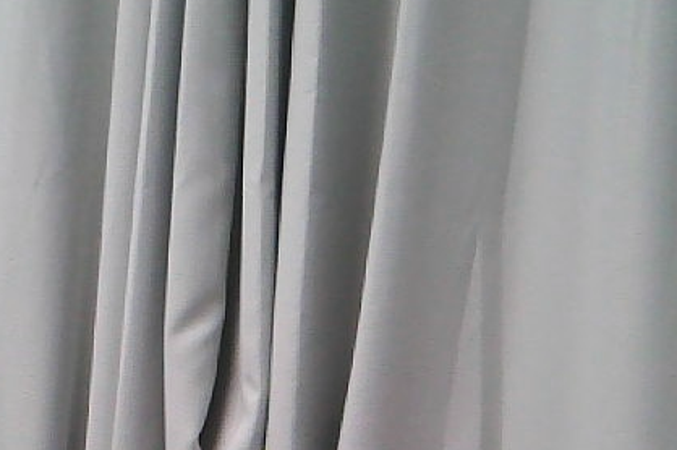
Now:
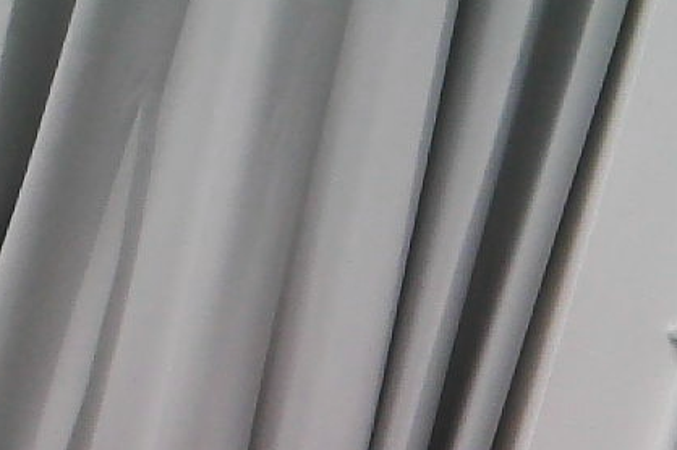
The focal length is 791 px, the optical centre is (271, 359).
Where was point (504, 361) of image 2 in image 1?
out of view
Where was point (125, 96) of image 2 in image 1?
[458, 233]
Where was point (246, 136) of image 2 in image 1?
[647, 250]
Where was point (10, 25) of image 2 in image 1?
[312, 187]
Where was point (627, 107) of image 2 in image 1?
out of view
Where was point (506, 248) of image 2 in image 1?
out of view
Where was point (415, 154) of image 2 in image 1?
out of view
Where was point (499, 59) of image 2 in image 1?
out of view
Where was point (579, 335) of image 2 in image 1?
out of view
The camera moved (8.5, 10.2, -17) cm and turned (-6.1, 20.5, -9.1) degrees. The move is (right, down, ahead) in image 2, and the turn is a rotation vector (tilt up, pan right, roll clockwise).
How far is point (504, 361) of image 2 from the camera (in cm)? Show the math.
In image 1: out of view, so can't triangulate
Estimated depth ≈ 75.9 cm
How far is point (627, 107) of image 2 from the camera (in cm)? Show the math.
In image 1: out of view, so can't triangulate
Estimated depth ≈ 73.7 cm
